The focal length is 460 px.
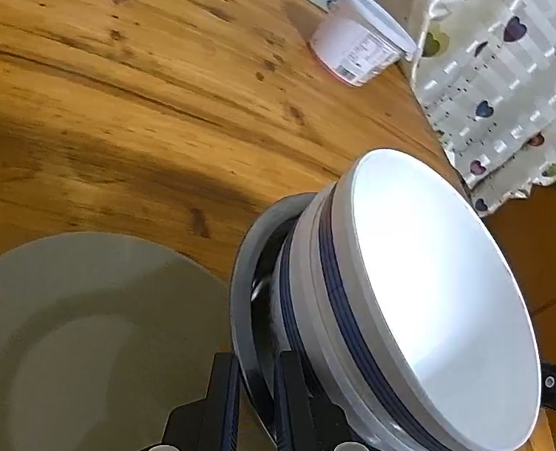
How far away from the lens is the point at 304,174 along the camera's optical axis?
0.357 m

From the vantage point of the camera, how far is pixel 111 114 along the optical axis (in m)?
0.261

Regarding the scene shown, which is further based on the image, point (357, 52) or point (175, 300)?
point (357, 52)

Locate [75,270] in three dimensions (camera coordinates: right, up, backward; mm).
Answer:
(-77, -17, -161)

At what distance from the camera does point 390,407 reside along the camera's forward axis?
10.7 cm

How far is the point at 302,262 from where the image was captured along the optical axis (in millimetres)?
125

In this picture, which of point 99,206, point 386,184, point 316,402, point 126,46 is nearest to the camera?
point 316,402

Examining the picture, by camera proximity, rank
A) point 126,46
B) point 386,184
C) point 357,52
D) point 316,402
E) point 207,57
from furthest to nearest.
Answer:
point 357,52 → point 207,57 → point 126,46 → point 386,184 → point 316,402

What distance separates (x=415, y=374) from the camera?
4.06 inches

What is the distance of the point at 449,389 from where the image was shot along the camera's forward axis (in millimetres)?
113

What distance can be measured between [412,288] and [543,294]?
112.4cm

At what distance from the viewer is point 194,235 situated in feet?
0.827

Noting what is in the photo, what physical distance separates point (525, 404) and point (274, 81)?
1.174 feet

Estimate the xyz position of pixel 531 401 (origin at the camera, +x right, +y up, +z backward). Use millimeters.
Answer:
(95, -64, -141)

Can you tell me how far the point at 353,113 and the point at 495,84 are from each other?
0.658 metres

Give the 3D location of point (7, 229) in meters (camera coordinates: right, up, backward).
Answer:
(-0.123, 0.000, -0.181)

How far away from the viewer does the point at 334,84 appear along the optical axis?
0.512 meters

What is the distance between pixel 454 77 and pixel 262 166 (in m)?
0.662

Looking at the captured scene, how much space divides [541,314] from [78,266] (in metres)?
1.167

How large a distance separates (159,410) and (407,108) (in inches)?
23.57

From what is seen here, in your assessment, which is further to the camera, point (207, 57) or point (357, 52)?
point (357, 52)

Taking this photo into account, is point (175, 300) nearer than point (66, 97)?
Yes

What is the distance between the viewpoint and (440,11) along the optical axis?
2.139 ft
